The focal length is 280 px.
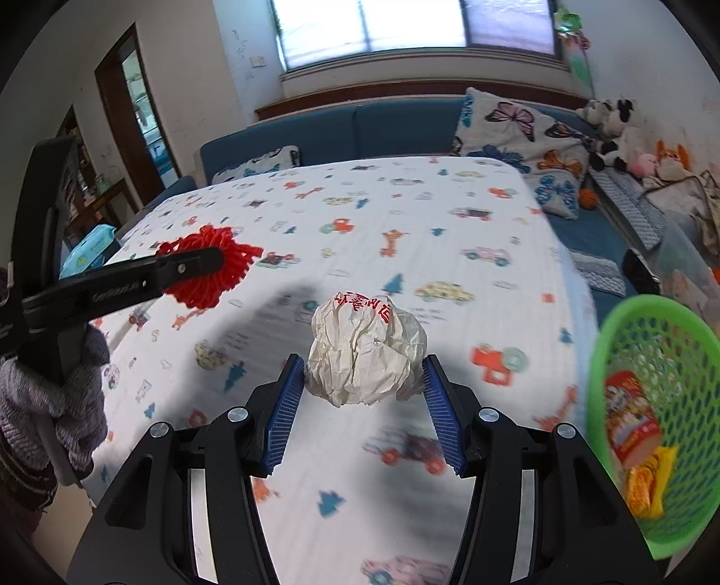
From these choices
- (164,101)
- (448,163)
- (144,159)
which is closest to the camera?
(448,163)

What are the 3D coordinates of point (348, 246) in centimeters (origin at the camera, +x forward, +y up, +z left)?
(31.5, 5.0, 1.6)

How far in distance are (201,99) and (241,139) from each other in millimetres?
521

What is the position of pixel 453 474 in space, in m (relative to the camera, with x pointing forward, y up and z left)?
(0.134, -0.111, -0.055)

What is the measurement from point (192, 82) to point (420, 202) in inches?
73.99

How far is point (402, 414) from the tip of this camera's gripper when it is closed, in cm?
6.7

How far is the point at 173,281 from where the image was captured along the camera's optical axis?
13.6 centimetres

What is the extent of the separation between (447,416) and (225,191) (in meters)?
0.673

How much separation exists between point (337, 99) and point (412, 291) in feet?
5.014

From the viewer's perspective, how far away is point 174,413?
18.9cm

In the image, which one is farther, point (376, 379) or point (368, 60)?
point (368, 60)

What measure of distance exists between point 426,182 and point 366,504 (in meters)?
0.420

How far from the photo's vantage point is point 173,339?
0.255m

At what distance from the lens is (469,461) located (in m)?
0.058

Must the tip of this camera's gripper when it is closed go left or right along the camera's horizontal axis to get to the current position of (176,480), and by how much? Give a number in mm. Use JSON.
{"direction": "left", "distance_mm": 49}

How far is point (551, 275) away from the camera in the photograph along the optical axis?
229mm

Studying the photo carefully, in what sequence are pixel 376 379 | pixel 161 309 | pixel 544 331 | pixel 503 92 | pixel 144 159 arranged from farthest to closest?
pixel 144 159
pixel 503 92
pixel 161 309
pixel 544 331
pixel 376 379

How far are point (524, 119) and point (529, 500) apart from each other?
1196mm

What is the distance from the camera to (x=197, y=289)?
17.3cm

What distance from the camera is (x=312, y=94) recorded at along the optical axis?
1.318 m

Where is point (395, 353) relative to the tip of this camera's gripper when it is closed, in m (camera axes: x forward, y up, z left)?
(-0.025, 0.012, -0.011)

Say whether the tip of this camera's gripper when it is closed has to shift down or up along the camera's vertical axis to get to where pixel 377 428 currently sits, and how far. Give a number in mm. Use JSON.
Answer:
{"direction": "down", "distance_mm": 54}

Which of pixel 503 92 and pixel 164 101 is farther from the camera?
pixel 164 101

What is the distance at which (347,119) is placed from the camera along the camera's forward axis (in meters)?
1.117

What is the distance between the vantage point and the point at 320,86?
158.1 cm

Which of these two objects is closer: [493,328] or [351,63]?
[493,328]

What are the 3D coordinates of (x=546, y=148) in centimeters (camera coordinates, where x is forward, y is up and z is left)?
(80.7, 56.0, -72.4)
